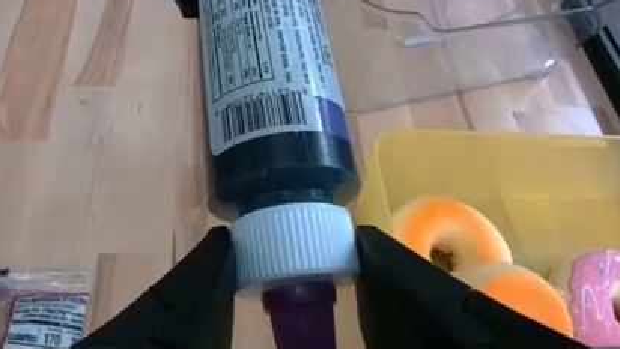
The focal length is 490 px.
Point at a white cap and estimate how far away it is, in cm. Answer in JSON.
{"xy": [292, 238], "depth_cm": 9.1}
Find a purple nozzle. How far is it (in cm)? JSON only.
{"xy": [303, 340], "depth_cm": 9.2}
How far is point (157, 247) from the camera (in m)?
0.300
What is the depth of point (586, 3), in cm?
45.3
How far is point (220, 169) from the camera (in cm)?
10.0
